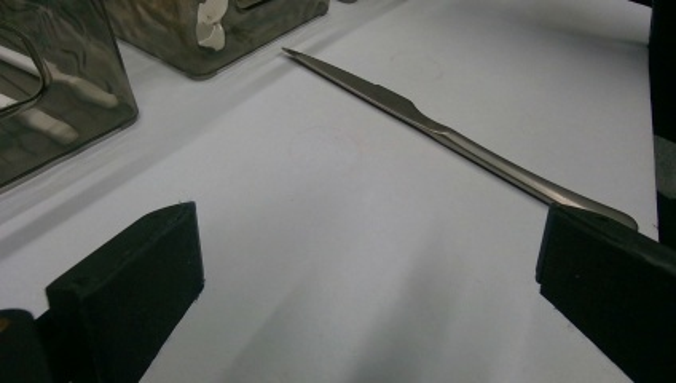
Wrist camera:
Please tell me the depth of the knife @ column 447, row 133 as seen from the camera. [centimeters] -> The depth is 21 cm.
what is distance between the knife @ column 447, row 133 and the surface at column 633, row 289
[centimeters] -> Roughly 15 cm.
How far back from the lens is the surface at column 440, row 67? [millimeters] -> 264 mm, roughly.
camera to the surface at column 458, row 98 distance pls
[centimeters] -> It's about 24 cm away.
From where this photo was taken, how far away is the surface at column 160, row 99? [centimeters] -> 20 cm or so.
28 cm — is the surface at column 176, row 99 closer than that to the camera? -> Yes
